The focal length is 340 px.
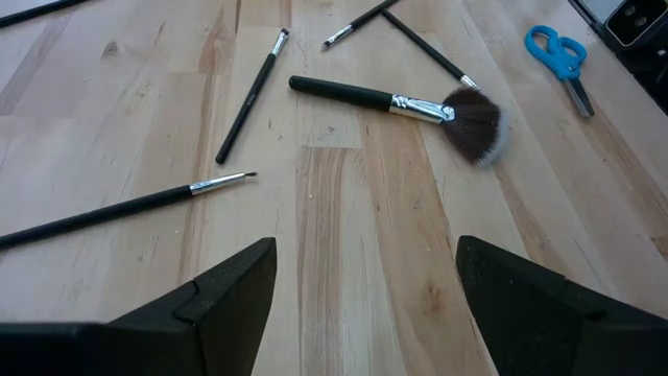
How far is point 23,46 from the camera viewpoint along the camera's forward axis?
0.22 m

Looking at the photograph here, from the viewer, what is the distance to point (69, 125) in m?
0.19

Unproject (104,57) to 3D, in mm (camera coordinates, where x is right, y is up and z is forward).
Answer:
(-157, 90, 226)

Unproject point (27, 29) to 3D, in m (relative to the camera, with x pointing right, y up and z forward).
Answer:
(-0.213, 0.111, 0.230)

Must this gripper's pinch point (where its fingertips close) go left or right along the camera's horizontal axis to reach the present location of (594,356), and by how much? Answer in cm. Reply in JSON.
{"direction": "right", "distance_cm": 3.3}

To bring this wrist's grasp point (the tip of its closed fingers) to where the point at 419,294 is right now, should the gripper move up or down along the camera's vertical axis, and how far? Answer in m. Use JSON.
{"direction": "down", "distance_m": 0.031}

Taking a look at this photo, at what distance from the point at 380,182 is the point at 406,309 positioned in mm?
74

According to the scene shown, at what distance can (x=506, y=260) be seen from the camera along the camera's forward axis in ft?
0.28

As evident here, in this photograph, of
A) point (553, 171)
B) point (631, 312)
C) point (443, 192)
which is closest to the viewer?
point (631, 312)

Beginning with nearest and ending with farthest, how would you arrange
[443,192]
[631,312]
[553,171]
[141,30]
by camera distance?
[631,312] → [443,192] → [553,171] → [141,30]

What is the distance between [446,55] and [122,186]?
10.11 inches

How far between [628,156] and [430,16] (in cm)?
20.1

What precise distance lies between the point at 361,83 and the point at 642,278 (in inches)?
8.23

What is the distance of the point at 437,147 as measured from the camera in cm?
22.3

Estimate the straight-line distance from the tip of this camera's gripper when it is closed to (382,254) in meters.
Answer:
0.07

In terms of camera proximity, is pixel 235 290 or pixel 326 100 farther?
pixel 326 100

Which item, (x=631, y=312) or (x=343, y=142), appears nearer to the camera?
(x=631, y=312)

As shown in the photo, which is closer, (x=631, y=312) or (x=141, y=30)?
(x=631, y=312)

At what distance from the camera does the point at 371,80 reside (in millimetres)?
251

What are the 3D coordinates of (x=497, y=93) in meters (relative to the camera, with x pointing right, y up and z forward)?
(0.126, 0.077, 0.265)

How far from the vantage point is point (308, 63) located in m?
0.25

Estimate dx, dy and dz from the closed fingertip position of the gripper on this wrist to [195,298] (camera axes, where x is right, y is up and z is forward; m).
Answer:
(-0.038, -0.002, -0.043)

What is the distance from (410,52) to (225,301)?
26.3 cm

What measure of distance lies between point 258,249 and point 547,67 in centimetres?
31.7

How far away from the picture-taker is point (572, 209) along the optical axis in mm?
210

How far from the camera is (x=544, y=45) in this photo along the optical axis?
31.8 centimetres

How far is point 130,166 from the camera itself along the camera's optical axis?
0.18 metres
